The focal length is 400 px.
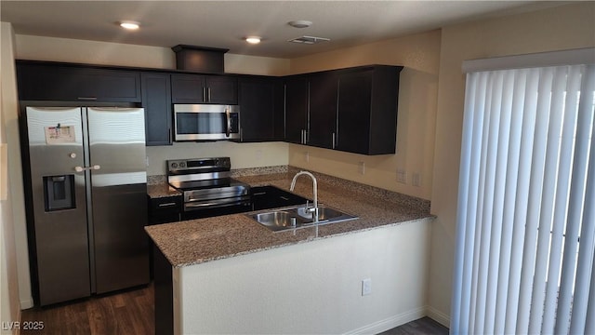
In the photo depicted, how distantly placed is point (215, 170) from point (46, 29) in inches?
82.4

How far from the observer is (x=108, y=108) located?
11.3 feet

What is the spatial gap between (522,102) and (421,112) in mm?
874

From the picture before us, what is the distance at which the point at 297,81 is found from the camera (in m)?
4.20

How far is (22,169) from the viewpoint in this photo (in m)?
3.27

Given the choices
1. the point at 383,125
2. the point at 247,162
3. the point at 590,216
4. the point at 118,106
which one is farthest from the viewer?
the point at 247,162

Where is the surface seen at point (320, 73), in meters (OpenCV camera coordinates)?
(0.22, -0.89, 3.81)

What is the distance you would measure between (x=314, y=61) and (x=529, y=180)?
8.80ft

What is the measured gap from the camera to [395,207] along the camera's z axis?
3.41m

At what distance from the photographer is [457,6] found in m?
2.35

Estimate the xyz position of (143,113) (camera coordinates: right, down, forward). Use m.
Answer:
(-1.38, -0.49, 3.59)

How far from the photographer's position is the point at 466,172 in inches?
113

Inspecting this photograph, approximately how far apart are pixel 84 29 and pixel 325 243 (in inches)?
101

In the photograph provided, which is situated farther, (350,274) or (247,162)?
(247,162)

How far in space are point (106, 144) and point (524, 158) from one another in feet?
10.5

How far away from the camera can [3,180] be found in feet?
7.67

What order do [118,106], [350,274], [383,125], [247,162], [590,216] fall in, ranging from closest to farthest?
[590,216] → [350,274] → [383,125] → [118,106] → [247,162]

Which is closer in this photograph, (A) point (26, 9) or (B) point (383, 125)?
(A) point (26, 9)

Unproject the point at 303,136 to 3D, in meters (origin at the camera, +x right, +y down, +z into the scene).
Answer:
(0.06, -0.32, 4.16)

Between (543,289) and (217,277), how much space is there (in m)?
1.96

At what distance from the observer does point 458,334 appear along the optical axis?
298 centimetres

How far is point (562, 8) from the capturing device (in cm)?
226
